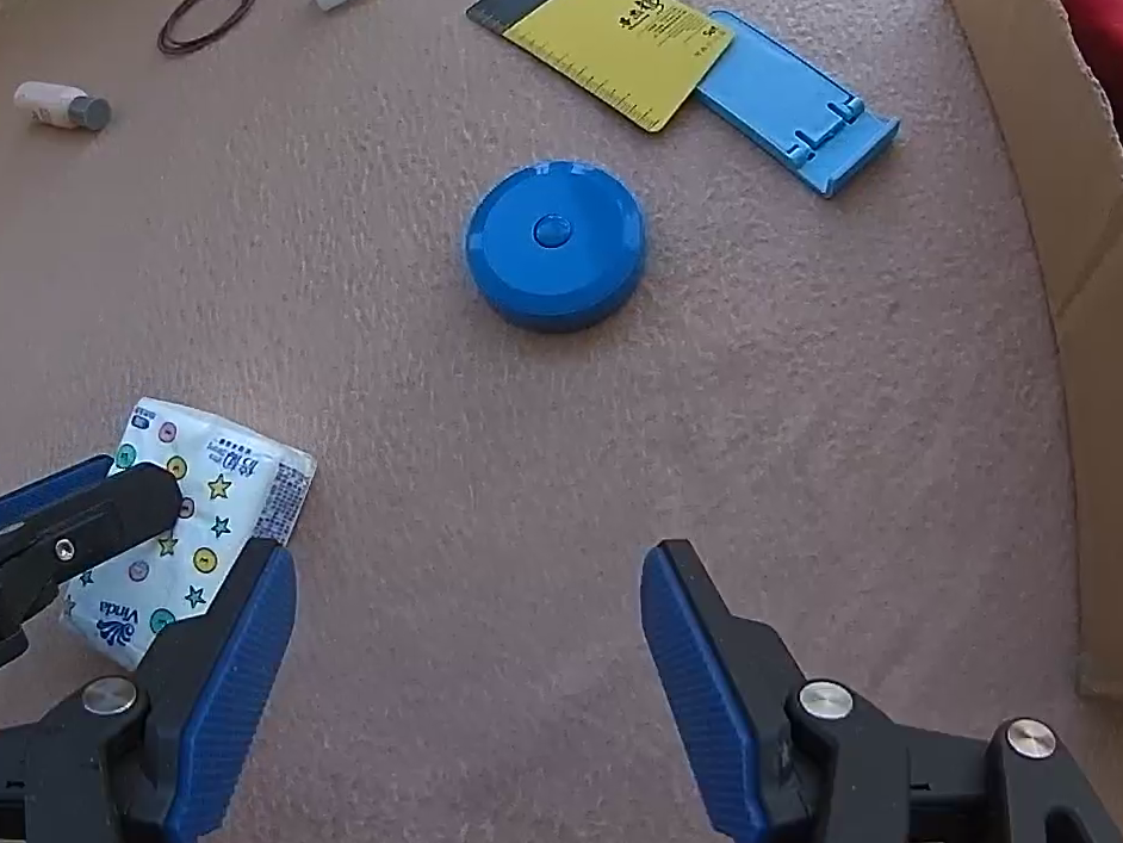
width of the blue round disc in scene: 5 centimeters
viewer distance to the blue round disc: 20 centimeters
